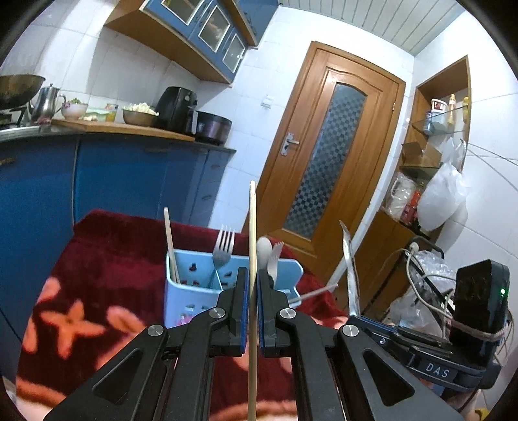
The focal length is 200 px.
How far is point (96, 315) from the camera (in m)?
0.19
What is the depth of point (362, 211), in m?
1.41
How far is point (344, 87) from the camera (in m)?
1.18
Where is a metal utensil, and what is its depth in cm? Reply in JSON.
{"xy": [223, 246], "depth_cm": 25.3}
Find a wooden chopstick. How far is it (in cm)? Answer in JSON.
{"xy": [254, 253], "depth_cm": 12.7}
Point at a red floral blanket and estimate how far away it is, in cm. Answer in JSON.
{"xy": [103, 291], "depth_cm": 22.6}
